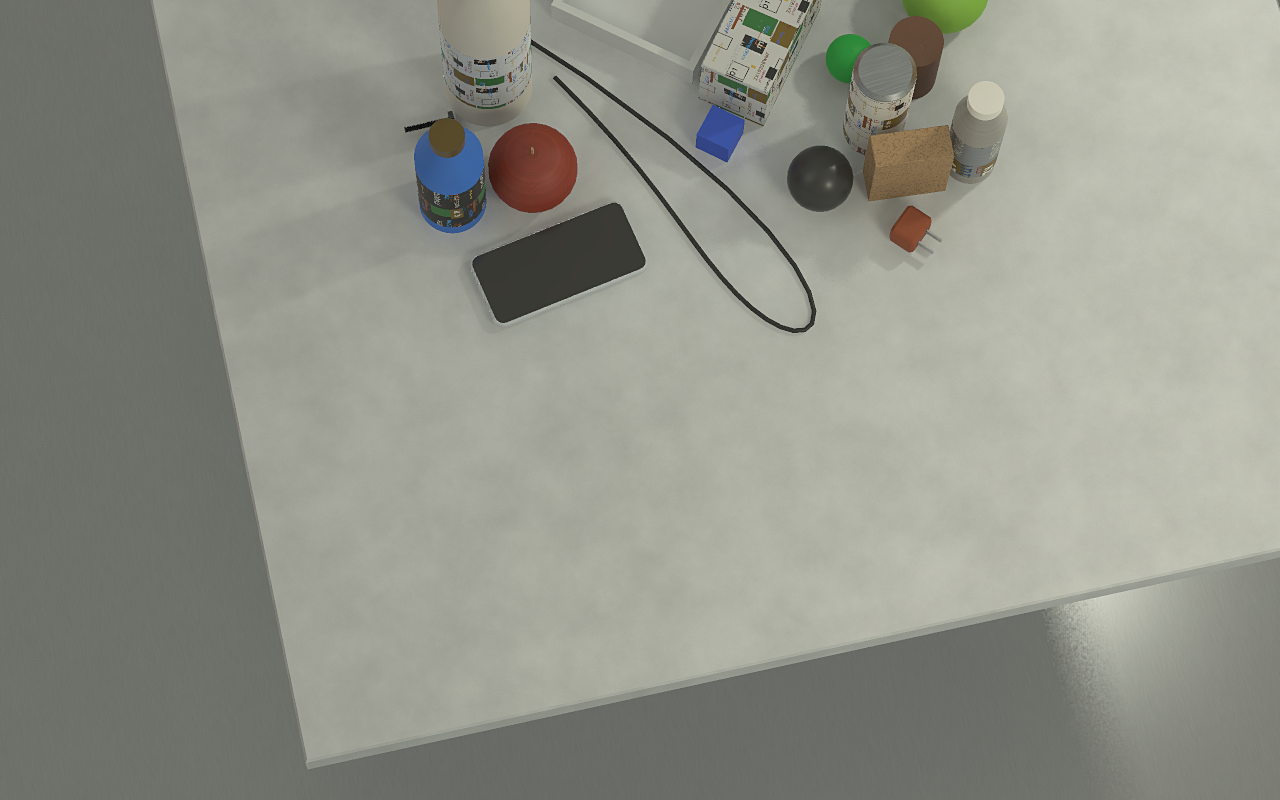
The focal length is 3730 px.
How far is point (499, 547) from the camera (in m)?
3.107
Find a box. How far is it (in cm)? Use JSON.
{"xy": [908, 163], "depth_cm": 312.9}
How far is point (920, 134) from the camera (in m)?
3.135
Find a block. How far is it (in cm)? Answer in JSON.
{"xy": [720, 133], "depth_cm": 318.8}
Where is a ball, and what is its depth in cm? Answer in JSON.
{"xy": [844, 56], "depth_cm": 320.1}
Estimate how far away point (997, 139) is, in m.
3.125
